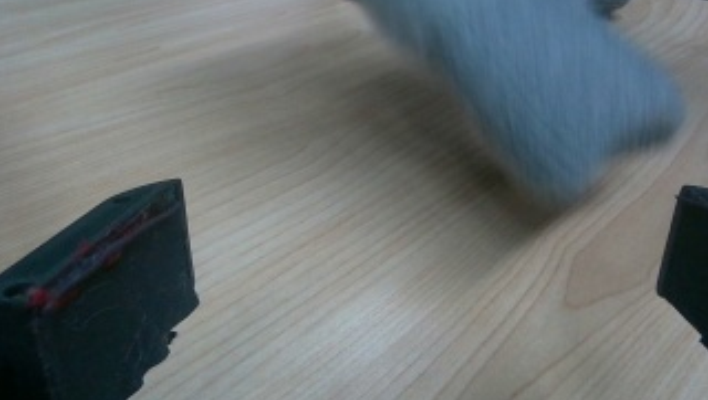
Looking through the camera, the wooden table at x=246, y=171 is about 21cm away.
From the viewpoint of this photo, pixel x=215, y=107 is 25cm away.
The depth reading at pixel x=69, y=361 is 6cm.
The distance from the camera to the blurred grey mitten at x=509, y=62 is 15cm.
